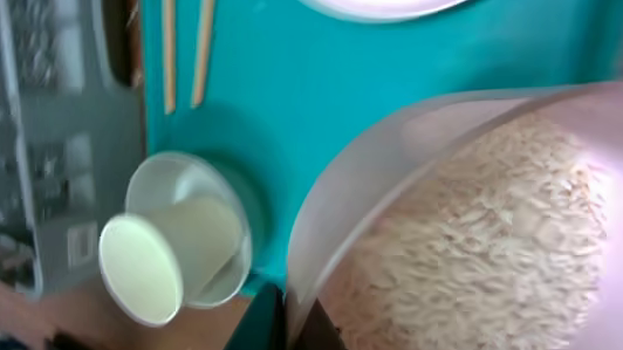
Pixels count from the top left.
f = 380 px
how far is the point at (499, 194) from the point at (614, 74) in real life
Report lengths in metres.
0.114 m.
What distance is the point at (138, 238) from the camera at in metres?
0.236 m.
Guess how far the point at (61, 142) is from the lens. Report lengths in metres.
0.276 m.
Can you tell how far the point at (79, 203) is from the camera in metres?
0.298 m.
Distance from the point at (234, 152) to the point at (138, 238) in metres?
0.099 m.
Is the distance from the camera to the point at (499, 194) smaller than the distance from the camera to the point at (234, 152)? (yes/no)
Yes.
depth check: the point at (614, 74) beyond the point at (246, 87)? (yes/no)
No.
